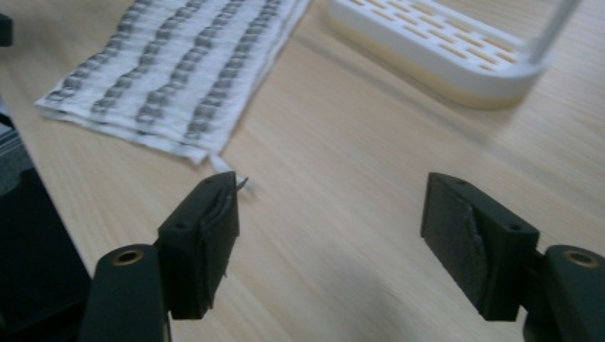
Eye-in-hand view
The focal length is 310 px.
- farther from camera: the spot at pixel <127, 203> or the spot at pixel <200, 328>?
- the spot at pixel <127, 203>
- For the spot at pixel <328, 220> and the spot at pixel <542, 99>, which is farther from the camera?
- the spot at pixel <542, 99>
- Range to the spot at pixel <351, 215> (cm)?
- 15 centimetres
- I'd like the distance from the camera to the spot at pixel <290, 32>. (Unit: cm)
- 25 centimetres
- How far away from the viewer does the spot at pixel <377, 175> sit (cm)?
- 17 centimetres
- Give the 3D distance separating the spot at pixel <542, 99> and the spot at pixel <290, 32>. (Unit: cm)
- 18 centimetres
